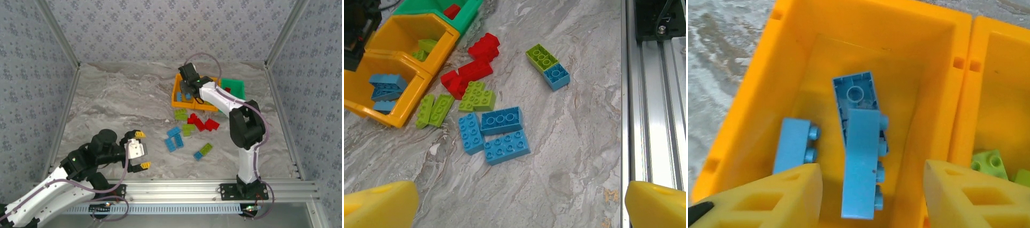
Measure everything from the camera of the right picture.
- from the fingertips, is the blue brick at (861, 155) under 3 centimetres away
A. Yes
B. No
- B.
